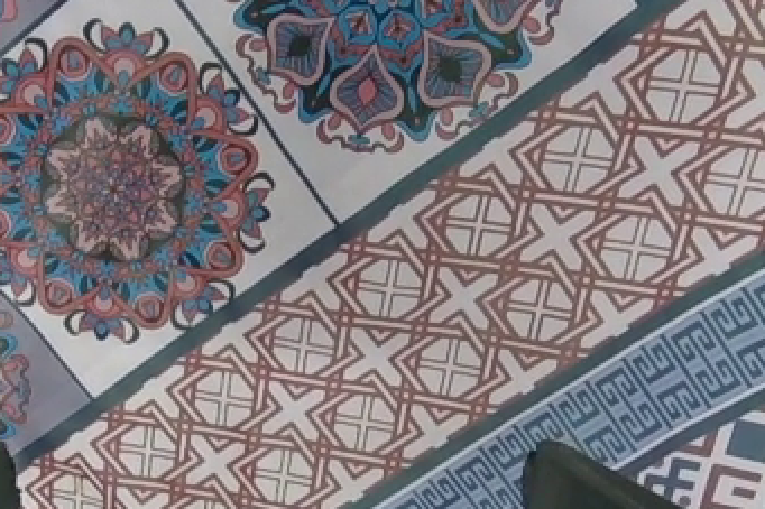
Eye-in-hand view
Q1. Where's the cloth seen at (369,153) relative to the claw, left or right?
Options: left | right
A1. right

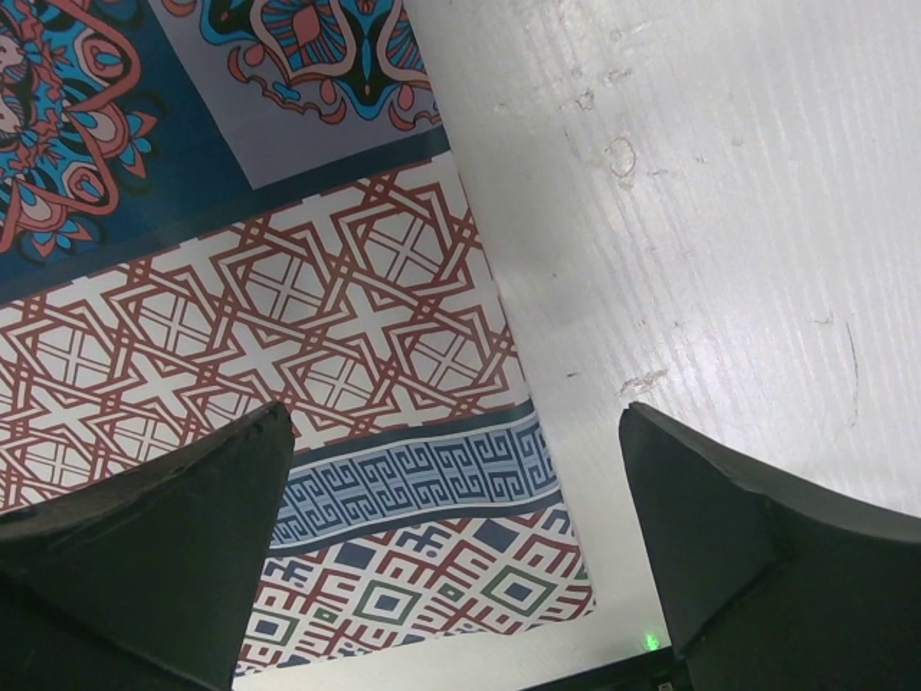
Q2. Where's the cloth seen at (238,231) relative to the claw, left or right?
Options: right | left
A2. left

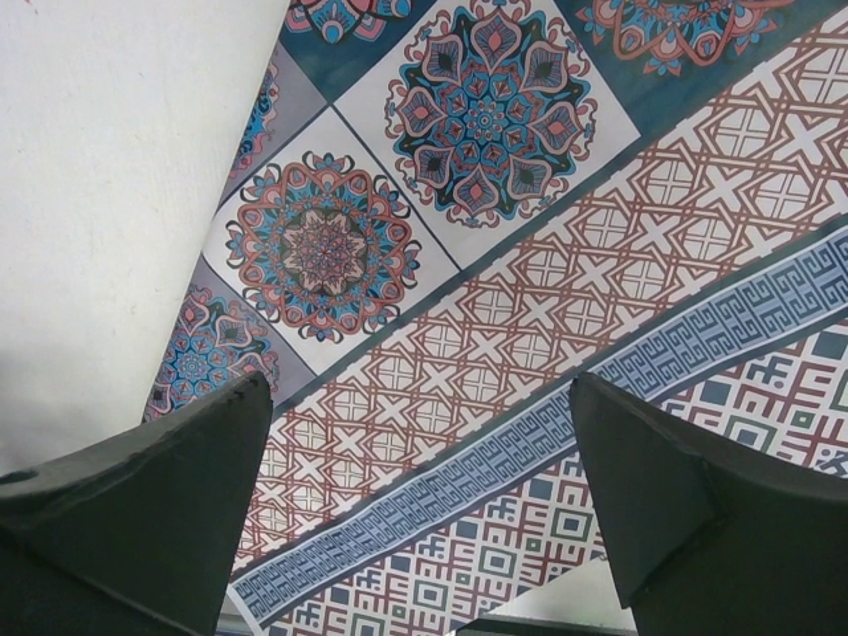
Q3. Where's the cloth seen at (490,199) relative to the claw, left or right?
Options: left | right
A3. right

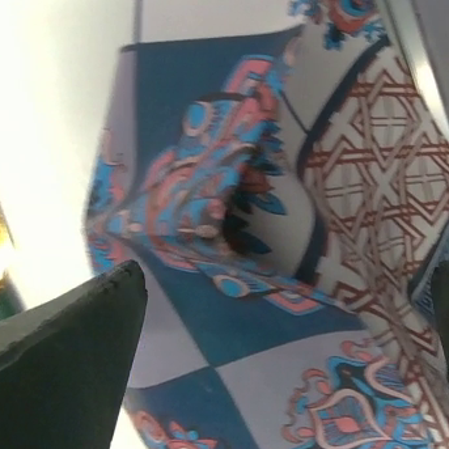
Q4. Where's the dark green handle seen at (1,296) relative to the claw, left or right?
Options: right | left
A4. left

